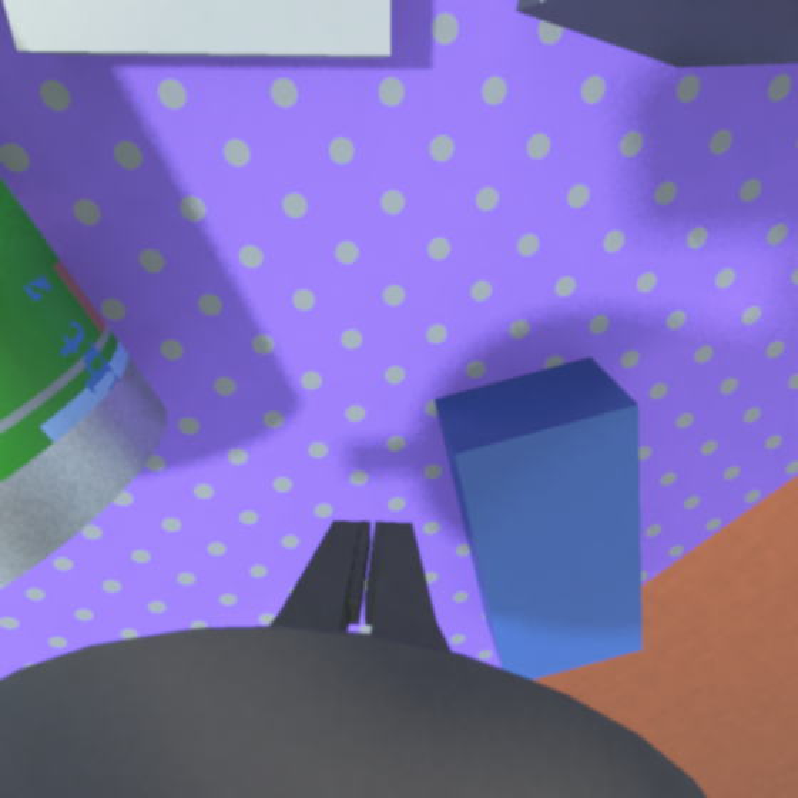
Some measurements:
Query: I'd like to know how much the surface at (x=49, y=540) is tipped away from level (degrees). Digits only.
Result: 36
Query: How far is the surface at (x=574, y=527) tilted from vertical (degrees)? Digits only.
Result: 90
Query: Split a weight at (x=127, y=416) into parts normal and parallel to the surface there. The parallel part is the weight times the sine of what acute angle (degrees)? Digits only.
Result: 80
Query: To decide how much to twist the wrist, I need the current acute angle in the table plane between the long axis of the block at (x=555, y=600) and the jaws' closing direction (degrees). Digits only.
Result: 77
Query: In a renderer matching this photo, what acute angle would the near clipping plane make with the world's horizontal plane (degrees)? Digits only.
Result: 30
